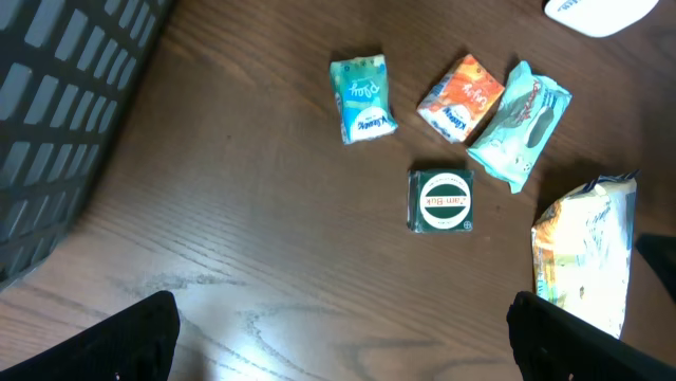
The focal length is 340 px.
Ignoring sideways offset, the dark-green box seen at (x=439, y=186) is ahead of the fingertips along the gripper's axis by 23.7 centimetres.
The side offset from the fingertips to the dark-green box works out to 9.8 centimetres to the right.
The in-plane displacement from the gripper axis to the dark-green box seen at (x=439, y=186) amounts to 9.8 centimetres to the right and 7.4 centimetres down.
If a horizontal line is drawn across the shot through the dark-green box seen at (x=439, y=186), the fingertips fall below it.
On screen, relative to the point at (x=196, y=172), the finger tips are lower.
